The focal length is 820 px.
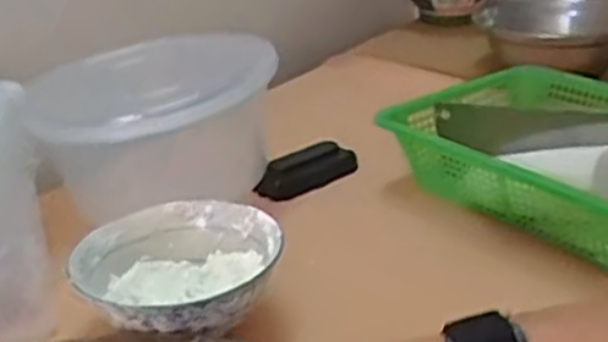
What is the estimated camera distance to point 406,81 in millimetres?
1089

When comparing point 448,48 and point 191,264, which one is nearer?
point 191,264

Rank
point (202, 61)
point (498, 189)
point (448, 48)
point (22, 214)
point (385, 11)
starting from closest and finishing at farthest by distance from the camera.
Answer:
1. point (22, 214)
2. point (498, 189)
3. point (202, 61)
4. point (448, 48)
5. point (385, 11)

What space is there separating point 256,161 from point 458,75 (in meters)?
0.430

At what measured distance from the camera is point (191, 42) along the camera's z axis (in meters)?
0.745

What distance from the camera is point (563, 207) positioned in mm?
639

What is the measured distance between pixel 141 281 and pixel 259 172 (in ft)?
0.707

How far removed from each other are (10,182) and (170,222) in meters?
0.121

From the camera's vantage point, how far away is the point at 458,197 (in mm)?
744

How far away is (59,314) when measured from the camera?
0.606 m

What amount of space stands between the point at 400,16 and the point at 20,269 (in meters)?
0.890

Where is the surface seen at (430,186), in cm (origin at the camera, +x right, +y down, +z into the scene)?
(11.8, 1.4, 76.8)

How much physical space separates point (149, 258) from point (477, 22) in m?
0.603

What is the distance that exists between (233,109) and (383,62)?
41.6cm

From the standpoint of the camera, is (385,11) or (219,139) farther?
(385,11)

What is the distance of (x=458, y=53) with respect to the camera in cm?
110.2

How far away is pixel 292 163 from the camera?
810 mm

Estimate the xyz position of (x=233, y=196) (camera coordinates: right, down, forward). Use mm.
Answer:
(-68, 24, 793)

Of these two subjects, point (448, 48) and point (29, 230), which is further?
point (448, 48)

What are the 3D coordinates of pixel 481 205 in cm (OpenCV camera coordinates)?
(15.7, 3.1, 72.6)

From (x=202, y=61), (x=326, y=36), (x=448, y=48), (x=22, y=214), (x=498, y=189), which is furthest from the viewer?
(x=326, y=36)

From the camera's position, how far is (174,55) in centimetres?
73.4

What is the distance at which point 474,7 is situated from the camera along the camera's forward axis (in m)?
1.273
